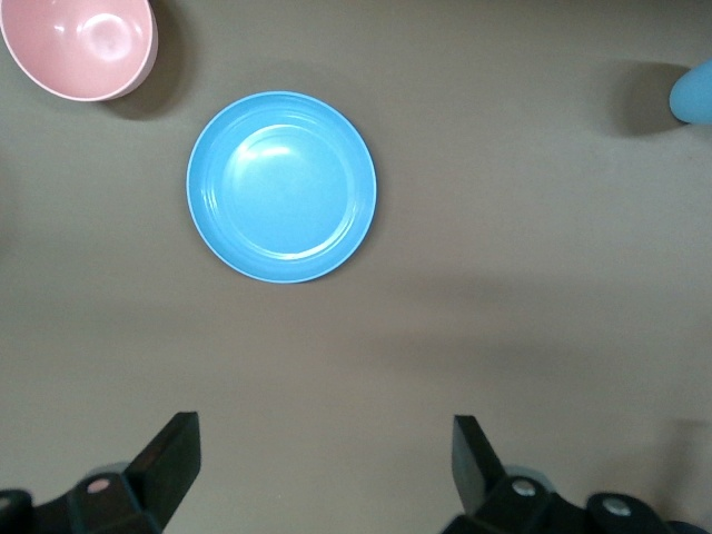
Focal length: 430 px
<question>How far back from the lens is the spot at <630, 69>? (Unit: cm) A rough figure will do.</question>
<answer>46 cm</answer>
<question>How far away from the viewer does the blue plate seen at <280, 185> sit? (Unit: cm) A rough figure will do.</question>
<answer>47 cm</answer>
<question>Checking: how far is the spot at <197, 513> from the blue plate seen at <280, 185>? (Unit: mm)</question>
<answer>433 mm</answer>
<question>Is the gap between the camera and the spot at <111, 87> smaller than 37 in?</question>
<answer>yes</answer>
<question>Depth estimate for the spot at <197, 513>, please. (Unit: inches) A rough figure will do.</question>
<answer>22 in</answer>
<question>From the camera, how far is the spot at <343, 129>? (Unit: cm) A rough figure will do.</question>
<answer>45 cm</answer>
